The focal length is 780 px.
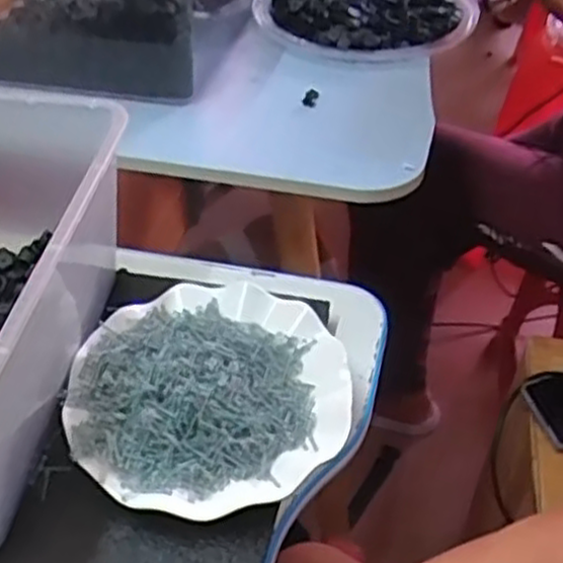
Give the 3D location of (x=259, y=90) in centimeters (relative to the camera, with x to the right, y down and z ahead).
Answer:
(-2.1, -18.5, 75.6)

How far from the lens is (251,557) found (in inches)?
18.03

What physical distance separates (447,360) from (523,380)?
57.5cm

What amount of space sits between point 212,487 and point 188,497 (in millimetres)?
15

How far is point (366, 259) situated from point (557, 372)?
374 millimetres

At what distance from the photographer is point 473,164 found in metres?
0.95

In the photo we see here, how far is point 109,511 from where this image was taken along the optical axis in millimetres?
475

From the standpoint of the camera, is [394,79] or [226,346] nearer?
[226,346]

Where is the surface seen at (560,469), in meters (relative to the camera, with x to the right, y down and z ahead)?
(0.269, 0.181, 0.743)

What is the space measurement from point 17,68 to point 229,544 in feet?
1.63

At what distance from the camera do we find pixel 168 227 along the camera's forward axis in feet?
5.62

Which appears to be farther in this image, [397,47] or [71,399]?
[397,47]

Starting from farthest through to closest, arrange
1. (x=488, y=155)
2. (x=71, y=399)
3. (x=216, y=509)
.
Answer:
(x=488, y=155) → (x=71, y=399) → (x=216, y=509)

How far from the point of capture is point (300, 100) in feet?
2.41

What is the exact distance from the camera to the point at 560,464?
0.74 metres

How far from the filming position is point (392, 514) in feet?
3.89

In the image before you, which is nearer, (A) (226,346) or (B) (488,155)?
(A) (226,346)

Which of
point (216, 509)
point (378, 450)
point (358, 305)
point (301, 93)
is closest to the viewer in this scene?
point (216, 509)

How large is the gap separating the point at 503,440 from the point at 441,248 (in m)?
0.31

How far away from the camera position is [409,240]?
104.8 cm

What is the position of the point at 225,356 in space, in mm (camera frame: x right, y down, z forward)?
(-38, 50, 523)

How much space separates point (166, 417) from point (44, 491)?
89 mm

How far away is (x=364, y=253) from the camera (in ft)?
3.58
